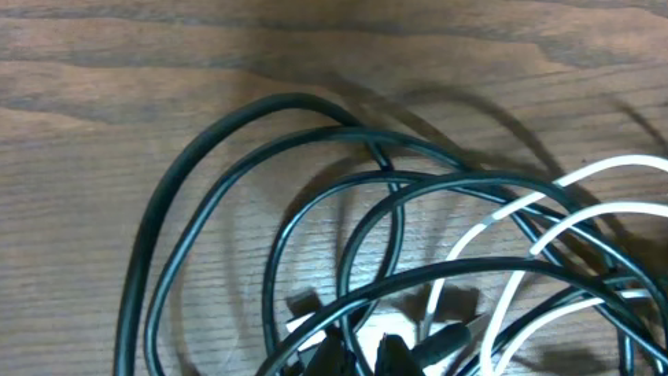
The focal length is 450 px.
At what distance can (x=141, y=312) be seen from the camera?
0.569ft

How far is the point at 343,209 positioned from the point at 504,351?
0.266 ft

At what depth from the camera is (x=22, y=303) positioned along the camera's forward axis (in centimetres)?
17.4

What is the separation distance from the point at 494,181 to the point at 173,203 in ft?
0.384

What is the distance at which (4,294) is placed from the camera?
0.570ft

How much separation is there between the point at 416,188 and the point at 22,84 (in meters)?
0.144

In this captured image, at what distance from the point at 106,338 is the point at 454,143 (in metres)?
0.153

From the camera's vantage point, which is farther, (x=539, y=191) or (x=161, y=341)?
(x=161, y=341)

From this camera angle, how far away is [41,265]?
6.78 inches

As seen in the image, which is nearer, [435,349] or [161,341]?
[435,349]

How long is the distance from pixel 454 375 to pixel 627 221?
0.092 metres

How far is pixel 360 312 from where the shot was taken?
6.65 inches

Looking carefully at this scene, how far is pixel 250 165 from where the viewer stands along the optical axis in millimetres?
165

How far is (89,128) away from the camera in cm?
16.6

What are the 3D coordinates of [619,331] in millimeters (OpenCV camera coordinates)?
(116, 58, 171)

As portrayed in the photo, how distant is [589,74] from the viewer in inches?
6.40

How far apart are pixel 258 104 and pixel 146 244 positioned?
0.066m

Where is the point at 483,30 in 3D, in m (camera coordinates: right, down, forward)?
(0.055, -0.057, 0.161)

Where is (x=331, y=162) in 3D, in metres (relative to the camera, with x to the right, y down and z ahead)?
(-0.001, -0.009, 0.167)

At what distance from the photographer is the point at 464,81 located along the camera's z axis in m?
0.163
